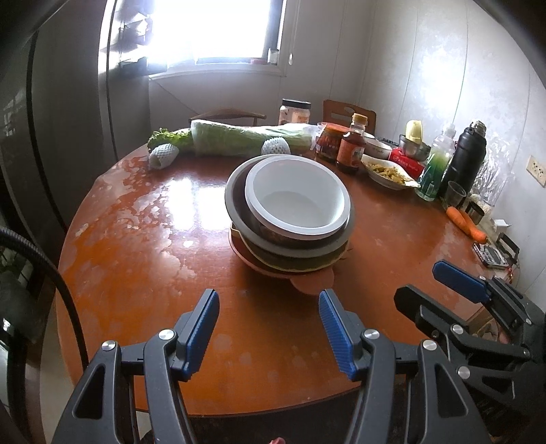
- Looking at the gripper camera image, is the white bowl seen at (292, 195) wider than 20 cm?
= nope
- Moving the grey bowl seen at (239, 213) horizontally to reach the white plate seen at (368, 161): right or left?
= right
- If the robot picked up the grey bowl seen at (239, 213) and set it down at the white plate seen at (368, 161), would the object move farther from the camera or closer to the camera?
= farther
- The white bowl seen at (292, 195) is where the white plate seen at (368, 161) needs to go. Does it have to move closer to the camera or farther from the camera?
= closer
